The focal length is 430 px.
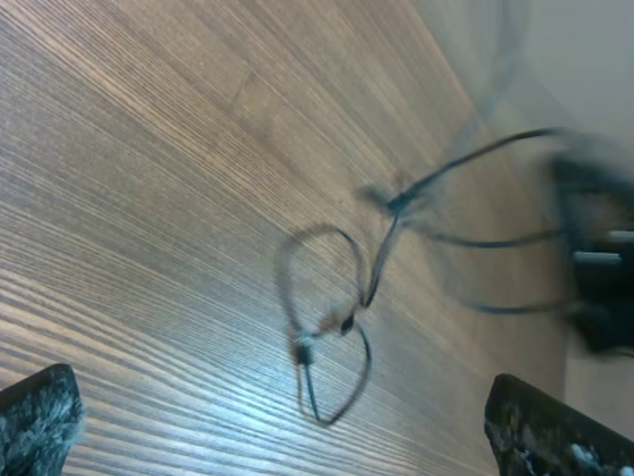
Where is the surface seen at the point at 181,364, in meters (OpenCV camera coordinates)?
(-0.092, 0.085, 0.283)

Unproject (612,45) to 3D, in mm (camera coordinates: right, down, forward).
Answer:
(377, -246, 570)

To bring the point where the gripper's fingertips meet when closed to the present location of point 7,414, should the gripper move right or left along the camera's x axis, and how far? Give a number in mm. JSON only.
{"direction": "left", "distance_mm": 45}

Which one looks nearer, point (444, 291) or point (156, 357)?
point (156, 357)

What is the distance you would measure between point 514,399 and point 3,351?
236mm

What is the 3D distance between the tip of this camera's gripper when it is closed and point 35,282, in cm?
19.3

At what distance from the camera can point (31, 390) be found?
2.95 inches

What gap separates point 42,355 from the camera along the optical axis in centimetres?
22.1

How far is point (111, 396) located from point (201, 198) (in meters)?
0.14

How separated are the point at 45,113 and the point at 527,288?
2.645 ft

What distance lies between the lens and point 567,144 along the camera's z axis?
0.73 m

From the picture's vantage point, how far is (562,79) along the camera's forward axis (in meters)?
0.63

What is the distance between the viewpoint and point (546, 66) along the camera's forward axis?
24.38 inches

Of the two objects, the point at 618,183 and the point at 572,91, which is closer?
the point at 618,183

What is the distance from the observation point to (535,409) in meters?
0.08

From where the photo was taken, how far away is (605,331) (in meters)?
0.22

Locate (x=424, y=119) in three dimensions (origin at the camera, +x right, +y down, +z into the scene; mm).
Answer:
(137, -152, 562)

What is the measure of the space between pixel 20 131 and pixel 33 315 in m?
0.10

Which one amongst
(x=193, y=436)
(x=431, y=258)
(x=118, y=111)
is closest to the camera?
(x=118, y=111)

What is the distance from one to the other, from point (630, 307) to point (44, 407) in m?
0.24

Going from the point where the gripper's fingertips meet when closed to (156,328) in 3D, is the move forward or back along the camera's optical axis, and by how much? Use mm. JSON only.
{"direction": "forward", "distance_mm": 177}

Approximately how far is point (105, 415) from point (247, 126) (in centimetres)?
22.8

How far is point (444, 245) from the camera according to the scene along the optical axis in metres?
0.58

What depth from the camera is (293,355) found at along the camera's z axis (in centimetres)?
36.0

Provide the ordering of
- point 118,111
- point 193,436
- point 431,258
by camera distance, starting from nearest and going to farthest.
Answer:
1. point 118,111
2. point 193,436
3. point 431,258

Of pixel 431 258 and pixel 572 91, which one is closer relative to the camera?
pixel 431 258

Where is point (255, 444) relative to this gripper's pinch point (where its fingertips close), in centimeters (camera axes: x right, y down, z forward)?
(-4.0, 12.4, 22.9)
